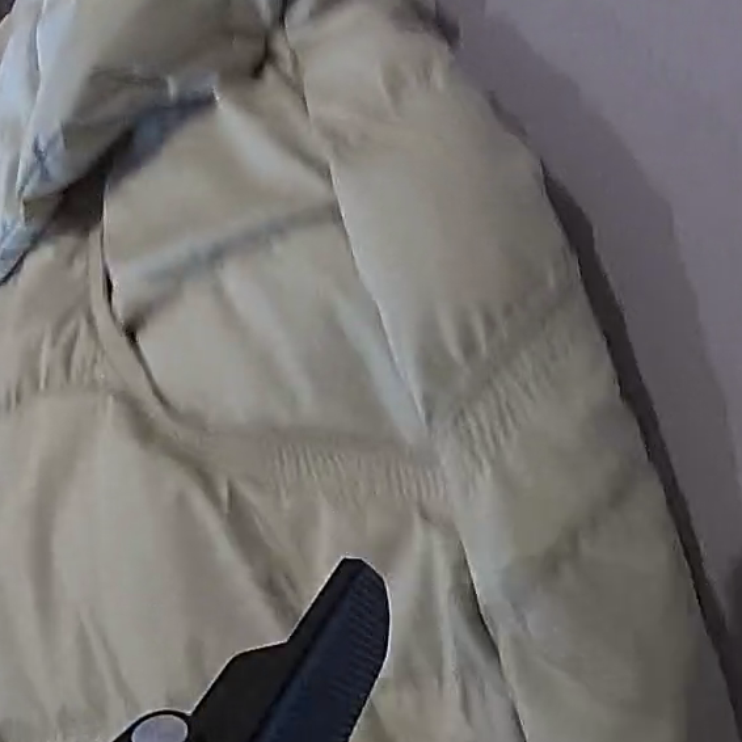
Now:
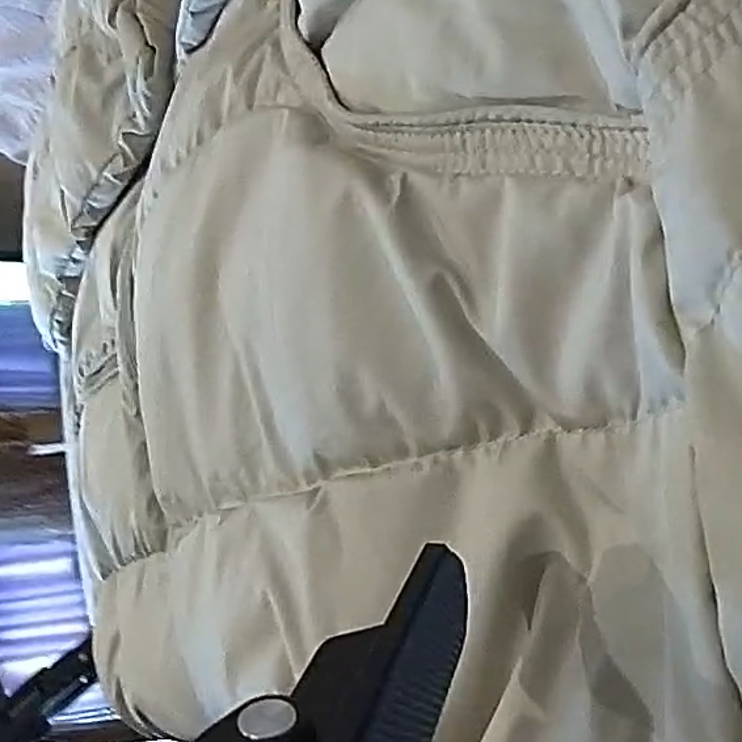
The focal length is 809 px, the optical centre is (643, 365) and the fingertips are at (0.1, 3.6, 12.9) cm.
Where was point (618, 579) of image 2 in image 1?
out of view
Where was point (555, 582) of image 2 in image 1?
out of view
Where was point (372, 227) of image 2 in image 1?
[206, 525]
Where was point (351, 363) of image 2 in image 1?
[198, 639]
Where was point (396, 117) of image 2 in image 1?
[220, 431]
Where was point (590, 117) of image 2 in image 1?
[389, 456]
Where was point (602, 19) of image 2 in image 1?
[397, 378]
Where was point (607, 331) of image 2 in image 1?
[416, 616]
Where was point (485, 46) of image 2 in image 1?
[298, 388]
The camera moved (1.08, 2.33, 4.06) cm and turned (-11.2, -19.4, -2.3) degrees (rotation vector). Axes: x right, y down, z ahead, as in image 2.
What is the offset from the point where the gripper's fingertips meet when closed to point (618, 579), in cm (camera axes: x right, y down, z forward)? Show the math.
Match in image 1: out of view, so can't triangulate
Estimated depth ~ 11.4 cm
Right of the camera = (x - centre x) * depth / focal length = (618 - 643) * 11.4 / 809 = -0.4 cm
Down from the camera = (y - centre y) * depth / focal length = (579 - 365) * 11.4 / 809 = 3.0 cm
Offset = (right, down, depth) - fingertips = (-0.4, 3.0, 11.4) - (0.1, 3.6, 12.9) = (-0.5, -0.6, -1.5) cm
Between the fingers? yes
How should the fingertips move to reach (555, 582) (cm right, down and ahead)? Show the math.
Match in image 1: out of view, so can't triangulate
Estimated depth ~ 11.9 cm
Right of the camera = (x - centre x) * depth / focal length = (555 - 643) * 11.9 / 809 = -1.3 cm
Down from the camera = (y - centre y) * depth / focal length = (582 - 365) * 11.9 / 809 = 3.2 cm
Offset = (right, down, depth) - fingertips = (-1.3, 3.2, 11.9) - (0.1, 3.6, 12.9) = (-1.4, -0.4, -1.0) cm
Between the fingers? yes
